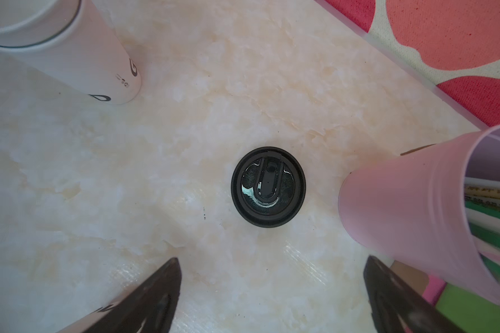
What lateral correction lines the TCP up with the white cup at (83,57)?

16.9 centimeters left

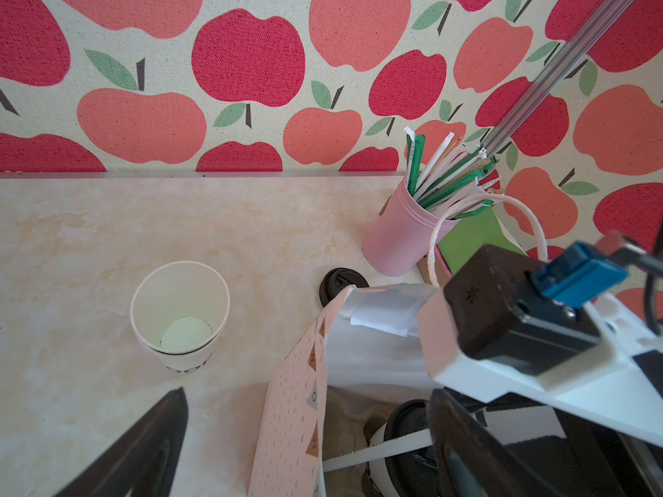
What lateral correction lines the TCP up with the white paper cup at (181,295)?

14.7 centimeters left

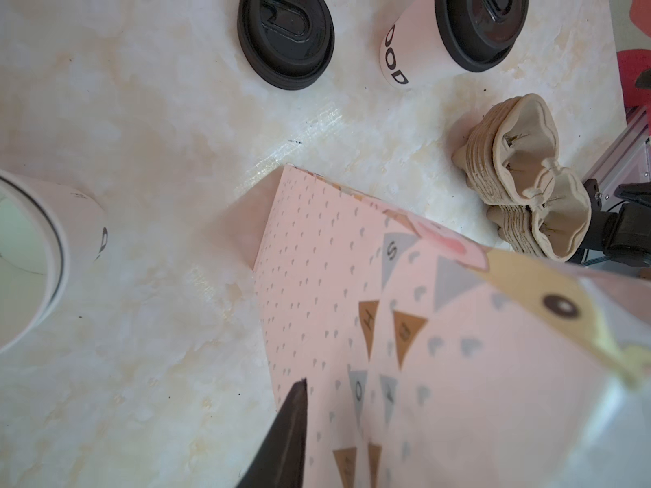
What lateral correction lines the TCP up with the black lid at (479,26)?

10.9 centimeters right

